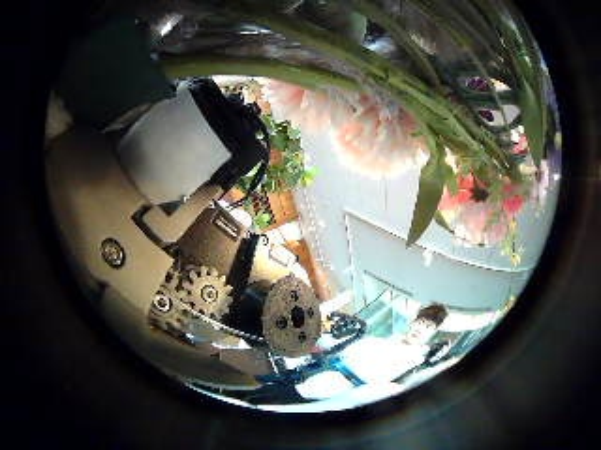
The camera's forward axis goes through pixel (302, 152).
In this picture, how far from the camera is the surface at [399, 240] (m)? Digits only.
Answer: 1.709
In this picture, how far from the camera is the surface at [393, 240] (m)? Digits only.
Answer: 1.814
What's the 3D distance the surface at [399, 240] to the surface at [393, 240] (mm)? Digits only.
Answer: 122
